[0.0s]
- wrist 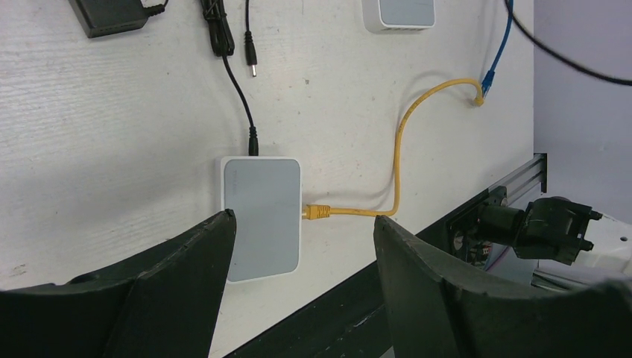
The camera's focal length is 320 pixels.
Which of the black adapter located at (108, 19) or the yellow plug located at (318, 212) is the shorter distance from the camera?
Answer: the black adapter
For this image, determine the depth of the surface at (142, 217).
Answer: 23.5 centimetres
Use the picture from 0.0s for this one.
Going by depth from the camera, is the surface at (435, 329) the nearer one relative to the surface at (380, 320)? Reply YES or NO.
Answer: YES
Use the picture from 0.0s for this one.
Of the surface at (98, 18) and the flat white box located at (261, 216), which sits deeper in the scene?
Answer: the flat white box located at (261, 216)
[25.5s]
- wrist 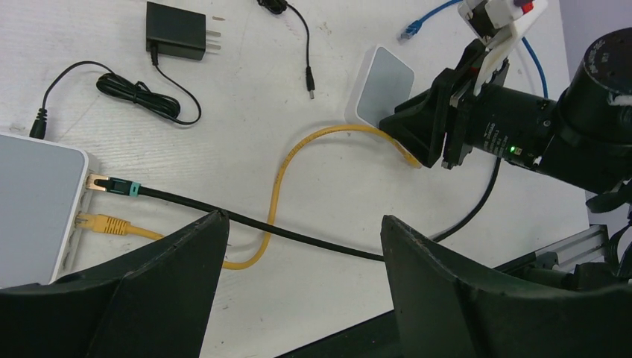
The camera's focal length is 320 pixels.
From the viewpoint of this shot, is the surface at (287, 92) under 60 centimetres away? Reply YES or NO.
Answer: YES
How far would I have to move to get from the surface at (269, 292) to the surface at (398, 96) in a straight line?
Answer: 27.4 centimetres
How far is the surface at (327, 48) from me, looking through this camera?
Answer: 37.7 centimetres
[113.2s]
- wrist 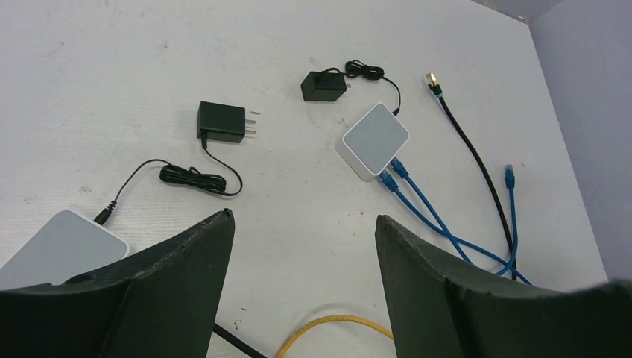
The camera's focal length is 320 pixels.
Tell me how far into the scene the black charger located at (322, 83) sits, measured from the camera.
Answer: 41.0 centimetres
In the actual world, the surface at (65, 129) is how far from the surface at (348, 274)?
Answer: 33.3 centimetres
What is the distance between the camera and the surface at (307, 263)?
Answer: 37.1 centimetres
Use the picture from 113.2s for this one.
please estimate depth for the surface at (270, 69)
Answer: 42.3 centimetres
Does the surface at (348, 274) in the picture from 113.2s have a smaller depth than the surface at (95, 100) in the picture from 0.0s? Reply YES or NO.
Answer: NO
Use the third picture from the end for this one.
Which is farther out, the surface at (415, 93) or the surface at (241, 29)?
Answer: the surface at (415, 93)
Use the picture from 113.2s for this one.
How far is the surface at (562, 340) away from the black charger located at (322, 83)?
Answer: 39.7 centimetres
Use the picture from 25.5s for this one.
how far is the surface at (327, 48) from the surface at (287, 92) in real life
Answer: 7.7 centimetres
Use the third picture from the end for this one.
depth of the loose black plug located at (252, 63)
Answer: 26.9 centimetres
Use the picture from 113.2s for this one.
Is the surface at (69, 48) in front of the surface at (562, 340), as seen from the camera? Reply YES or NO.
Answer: NO
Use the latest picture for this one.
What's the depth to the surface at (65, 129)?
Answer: 30.3 centimetres
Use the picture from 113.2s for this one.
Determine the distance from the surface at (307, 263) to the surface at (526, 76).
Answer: 68.0 centimetres
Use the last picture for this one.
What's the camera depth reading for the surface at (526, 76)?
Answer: 71.6 centimetres
